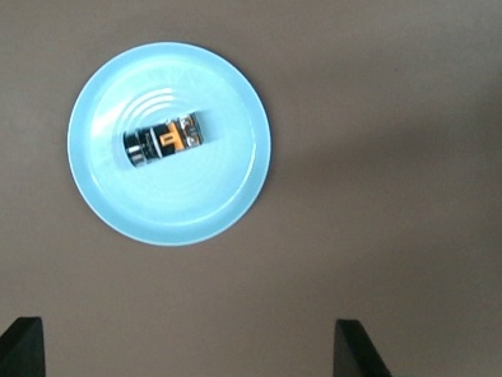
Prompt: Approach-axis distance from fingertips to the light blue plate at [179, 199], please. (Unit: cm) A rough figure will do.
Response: 31

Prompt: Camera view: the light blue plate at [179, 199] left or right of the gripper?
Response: left

